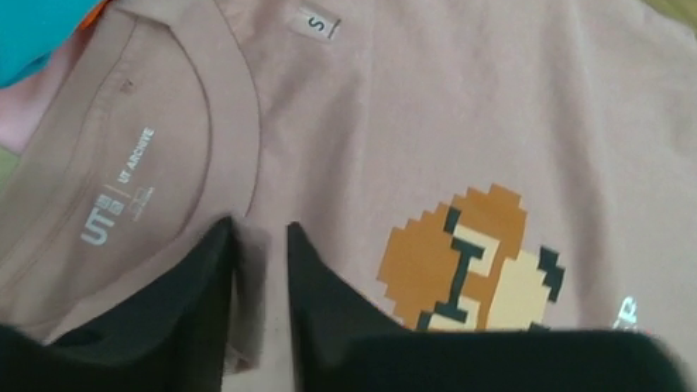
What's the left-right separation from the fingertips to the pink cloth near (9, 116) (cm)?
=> Left by 9.8cm
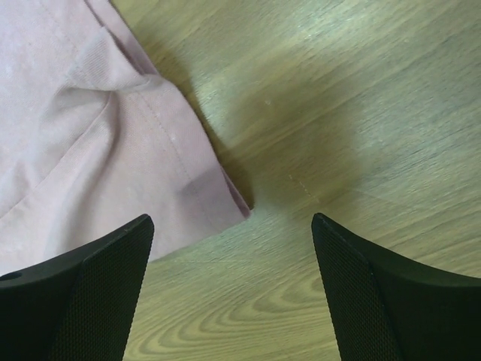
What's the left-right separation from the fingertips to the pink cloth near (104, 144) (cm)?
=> Left by 7.3cm
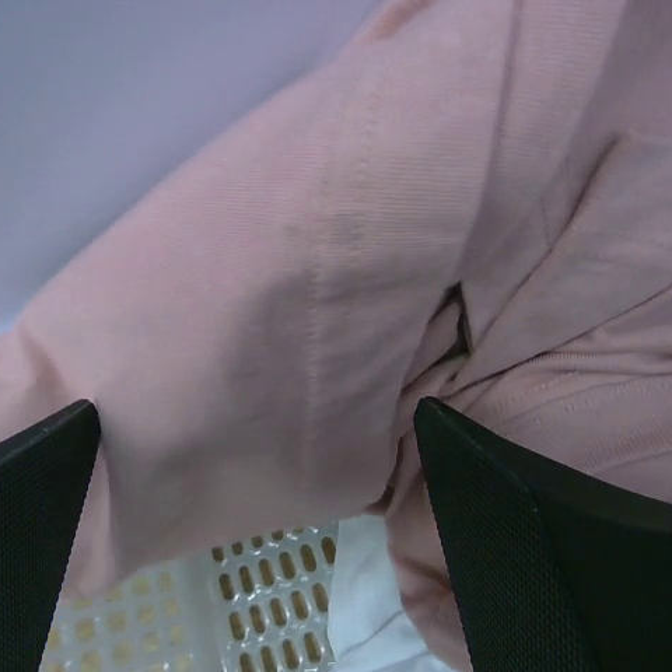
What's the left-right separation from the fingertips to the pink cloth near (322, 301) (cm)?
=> Right by 1.6cm
